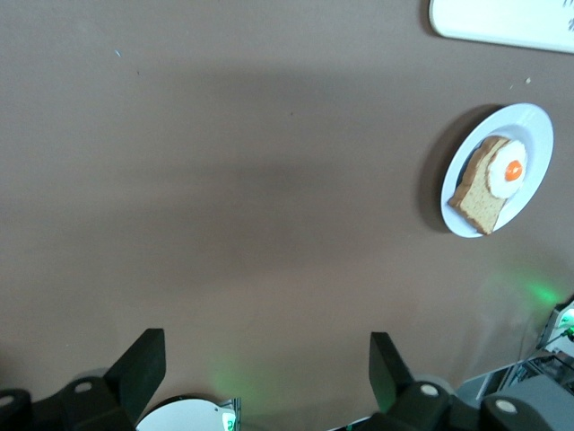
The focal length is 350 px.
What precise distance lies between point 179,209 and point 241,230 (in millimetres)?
85

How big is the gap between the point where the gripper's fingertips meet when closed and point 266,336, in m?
0.42

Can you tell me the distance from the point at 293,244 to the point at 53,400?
40.5 centimetres

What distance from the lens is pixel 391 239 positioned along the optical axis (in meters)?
0.57

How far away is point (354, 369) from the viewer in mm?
695

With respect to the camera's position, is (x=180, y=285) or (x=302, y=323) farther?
(x=302, y=323)

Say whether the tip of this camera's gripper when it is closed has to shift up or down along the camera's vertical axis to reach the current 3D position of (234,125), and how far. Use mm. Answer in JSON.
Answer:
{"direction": "up", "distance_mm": 169}

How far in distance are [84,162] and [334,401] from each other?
2.113 ft

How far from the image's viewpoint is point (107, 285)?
0.43 metres

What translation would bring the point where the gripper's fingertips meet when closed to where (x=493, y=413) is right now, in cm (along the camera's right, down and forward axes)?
(6.5, -1.0, -7.1)

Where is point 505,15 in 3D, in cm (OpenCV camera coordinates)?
(28.5, -26.9, 45.6)

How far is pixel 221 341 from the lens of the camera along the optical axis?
1.751ft

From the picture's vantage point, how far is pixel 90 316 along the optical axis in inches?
17.17

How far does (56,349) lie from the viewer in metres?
0.44

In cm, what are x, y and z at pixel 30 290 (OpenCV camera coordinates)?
(-29.8, 8.1, 39.5)

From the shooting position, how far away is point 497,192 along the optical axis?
0.55 m

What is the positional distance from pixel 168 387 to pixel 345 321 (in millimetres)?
311

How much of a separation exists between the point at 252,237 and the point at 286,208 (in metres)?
0.06

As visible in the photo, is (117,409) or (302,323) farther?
(302,323)

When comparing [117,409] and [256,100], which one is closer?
[117,409]

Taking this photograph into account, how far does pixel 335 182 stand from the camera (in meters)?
0.48

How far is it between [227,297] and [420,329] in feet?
1.43

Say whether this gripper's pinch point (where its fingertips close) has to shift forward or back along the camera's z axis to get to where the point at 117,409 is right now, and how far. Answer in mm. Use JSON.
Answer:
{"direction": "back", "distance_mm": 76}

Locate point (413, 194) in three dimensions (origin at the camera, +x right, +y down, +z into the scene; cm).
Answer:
(19.2, -3.9, 54.2)

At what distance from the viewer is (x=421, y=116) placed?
0.48 meters

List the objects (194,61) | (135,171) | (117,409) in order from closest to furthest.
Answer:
1. (117,409)
2. (194,61)
3. (135,171)

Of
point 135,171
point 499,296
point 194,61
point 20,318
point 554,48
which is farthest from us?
point 499,296
